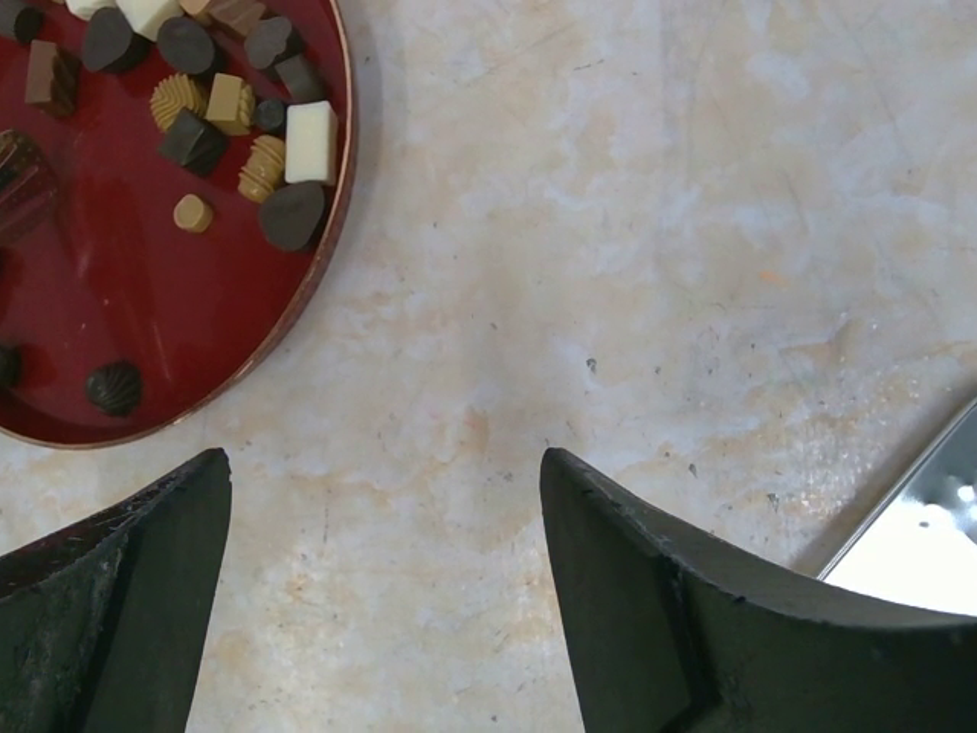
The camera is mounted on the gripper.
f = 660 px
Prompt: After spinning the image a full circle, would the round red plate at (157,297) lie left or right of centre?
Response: left

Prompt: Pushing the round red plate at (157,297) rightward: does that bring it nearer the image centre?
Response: yes

